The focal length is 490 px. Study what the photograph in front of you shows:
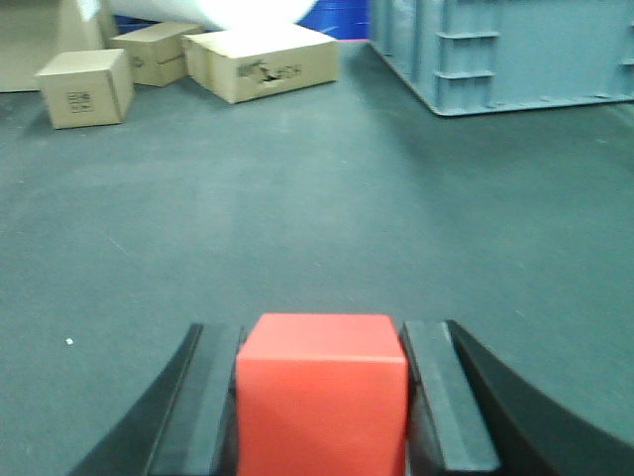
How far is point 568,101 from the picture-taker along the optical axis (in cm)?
85.4

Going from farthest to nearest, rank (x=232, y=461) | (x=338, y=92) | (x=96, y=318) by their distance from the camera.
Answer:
(x=338, y=92)
(x=96, y=318)
(x=232, y=461)

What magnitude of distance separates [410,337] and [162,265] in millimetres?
467

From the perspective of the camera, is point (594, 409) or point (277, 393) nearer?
point (277, 393)

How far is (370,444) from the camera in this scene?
96 millimetres

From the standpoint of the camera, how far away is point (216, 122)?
874 millimetres

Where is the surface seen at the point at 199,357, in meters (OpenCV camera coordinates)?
(-0.022, 0.026, 0.093)

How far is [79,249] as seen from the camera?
559 millimetres

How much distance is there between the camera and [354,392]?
9.5 cm

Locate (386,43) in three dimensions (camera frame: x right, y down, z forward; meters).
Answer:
(0.148, -0.378, 1.041)

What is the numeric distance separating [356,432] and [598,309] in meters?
0.428

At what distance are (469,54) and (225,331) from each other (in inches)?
32.28

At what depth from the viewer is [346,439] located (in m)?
0.096

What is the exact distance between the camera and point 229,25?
1178 millimetres

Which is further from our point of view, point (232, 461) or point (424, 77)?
point (424, 77)

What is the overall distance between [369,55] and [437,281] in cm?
85.7

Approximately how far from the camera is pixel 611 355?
400mm
